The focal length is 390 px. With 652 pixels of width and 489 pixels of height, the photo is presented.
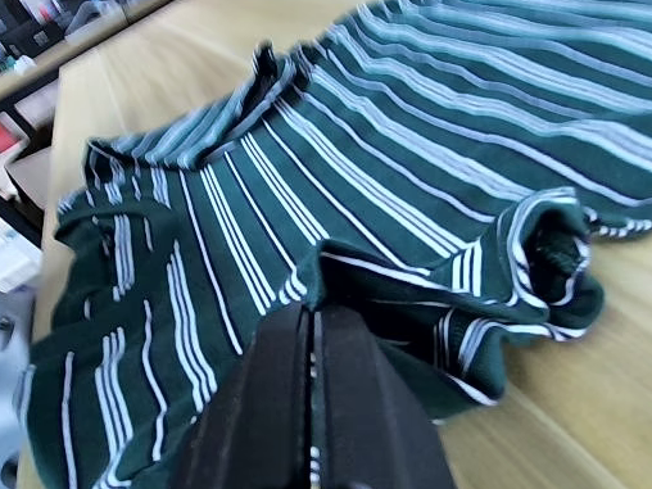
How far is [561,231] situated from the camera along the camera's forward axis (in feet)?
0.413

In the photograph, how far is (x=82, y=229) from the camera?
0.253 metres

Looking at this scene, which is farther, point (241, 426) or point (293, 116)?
point (293, 116)

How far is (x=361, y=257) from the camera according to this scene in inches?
4.44

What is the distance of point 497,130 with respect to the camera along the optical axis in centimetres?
18.3

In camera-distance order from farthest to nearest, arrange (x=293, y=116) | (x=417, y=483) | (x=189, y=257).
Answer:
1. (x=293, y=116)
2. (x=189, y=257)
3. (x=417, y=483)

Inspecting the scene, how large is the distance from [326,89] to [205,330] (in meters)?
0.191

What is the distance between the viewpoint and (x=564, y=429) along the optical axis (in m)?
0.103

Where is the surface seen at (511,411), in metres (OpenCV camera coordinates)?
(0.053, 0.048, 0.110)

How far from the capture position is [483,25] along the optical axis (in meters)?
0.256

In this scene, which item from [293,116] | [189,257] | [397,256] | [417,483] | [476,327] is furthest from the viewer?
[293,116]

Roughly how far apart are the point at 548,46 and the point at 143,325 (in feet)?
0.807

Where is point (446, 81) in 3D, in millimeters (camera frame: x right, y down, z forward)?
(66, -90, 226)

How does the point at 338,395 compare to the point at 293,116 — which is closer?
the point at 338,395

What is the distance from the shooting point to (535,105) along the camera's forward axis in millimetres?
185

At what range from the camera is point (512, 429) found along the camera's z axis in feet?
0.351

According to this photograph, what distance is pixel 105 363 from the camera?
0.170 m

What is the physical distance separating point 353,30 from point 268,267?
23.2 cm

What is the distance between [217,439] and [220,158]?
0.788ft

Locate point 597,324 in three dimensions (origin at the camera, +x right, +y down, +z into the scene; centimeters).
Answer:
(8.1, 2.4, 11.7)

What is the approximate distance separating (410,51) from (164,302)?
21.7 cm

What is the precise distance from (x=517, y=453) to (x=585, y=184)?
0.100 m

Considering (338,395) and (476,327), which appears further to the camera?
(476,327)
